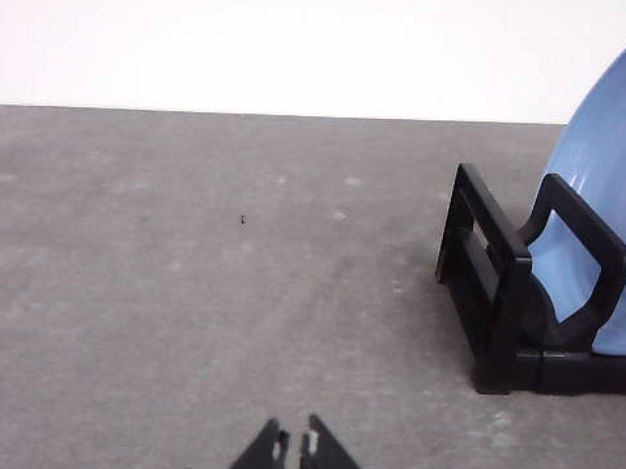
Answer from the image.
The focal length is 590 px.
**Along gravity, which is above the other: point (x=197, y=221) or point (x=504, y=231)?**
Point (x=504, y=231)

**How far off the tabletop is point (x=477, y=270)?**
Approx. 0.039m

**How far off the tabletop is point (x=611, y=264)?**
Approx. 0.069m

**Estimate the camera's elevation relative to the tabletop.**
Approx. 0.206m

